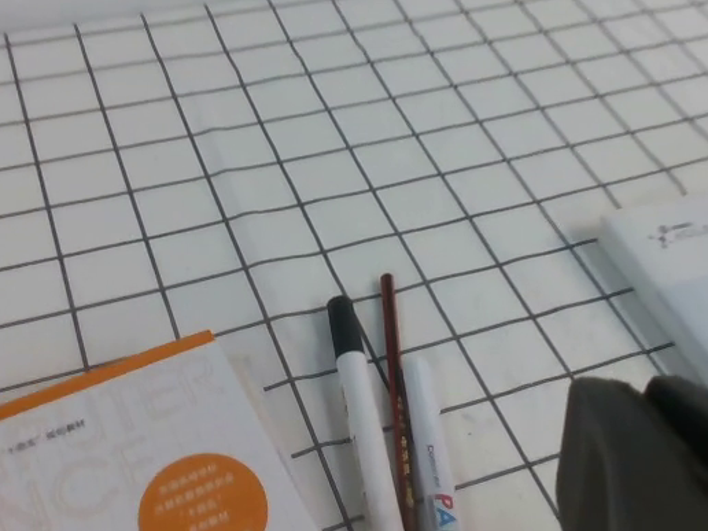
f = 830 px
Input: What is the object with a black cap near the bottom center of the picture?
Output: It is a white marker or pen with a black cap.
Input: For this image, is the paint marker seen at (437, 504) less than 0.7 m away from the camera? (Y/N)
Output: Y
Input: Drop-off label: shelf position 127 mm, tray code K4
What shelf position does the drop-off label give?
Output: The label gives a shelf position of 127 mm.
Input: what is distance between point (37, 266) and the paint marker seen at (437, 504)
Use m.
Output: 0.247
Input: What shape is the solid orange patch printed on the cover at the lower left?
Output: It is a circle.
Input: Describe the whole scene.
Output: A white surface marked with a grid of dark lines holds a few items. A white and orange book or booklet is at the lower left, three slim stick-like items lie side by side near the bottom center, and a white box-like object is at the right edge. Part of a dark gripper shows in the lower right corner.
